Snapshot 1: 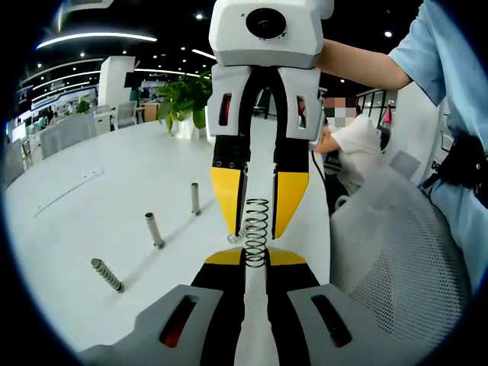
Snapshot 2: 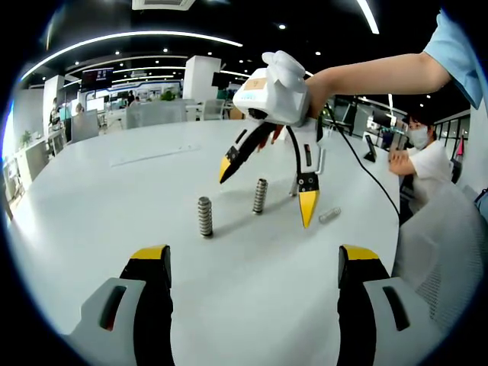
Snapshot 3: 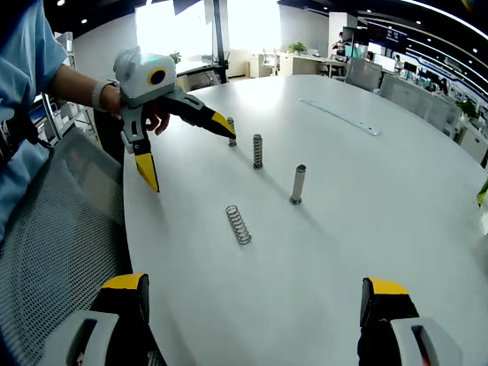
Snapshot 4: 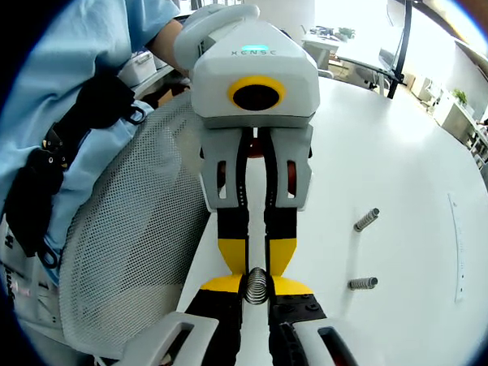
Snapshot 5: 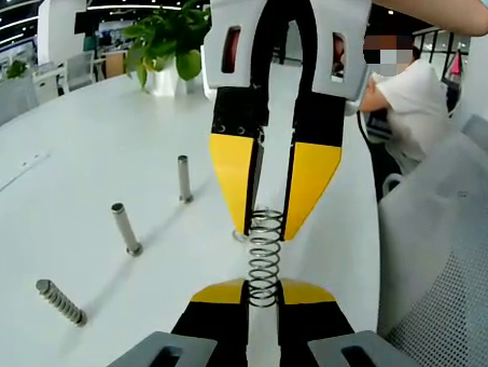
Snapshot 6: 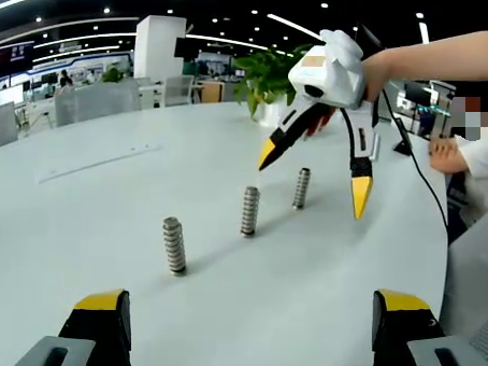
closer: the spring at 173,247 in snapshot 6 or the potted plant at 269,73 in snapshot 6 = spring
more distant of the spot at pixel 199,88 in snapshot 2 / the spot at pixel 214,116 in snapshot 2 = spot at pixel 199,88 in snapshot 2
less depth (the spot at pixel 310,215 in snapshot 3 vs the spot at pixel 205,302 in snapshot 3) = spot at pixel 205,302 in snapshot 3
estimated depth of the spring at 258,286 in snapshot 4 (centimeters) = 10.2
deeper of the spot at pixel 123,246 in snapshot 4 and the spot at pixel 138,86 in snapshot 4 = spot at pixel 138,86 in snapshot 4
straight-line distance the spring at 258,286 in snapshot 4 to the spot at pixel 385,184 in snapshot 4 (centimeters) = 31.6
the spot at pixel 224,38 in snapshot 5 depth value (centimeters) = 9.6
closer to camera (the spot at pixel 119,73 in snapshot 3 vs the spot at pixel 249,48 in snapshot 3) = spot at pixel 119,73 in snapshot 3
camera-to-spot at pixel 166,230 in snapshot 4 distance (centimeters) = 24.8
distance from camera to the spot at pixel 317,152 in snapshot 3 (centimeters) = 34.0
